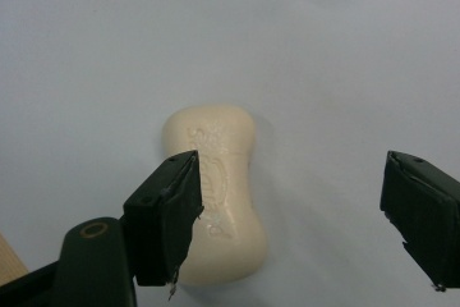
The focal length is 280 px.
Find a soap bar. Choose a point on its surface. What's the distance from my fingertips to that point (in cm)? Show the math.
Where the fingertips would meet: at (289, 169), depth ≈ 11.2 cm
Soap bar: at (212, 129), depth ≈ 14.1 cm
Ahead = object depth − fingertip depth = 14.1 − 11.2 = 2.9 cm
Right of the fingertips ≈ -3.7 cm
Down from the fingertips ≈ -1.8 cm
Total distance = √(ahead² + right² + down²) = √(2.9² + (-3.7)² + (-1.8)²) = 5.0 cm
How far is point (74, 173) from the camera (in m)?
0.163
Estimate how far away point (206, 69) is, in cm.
18.7
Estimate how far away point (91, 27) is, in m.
0.194
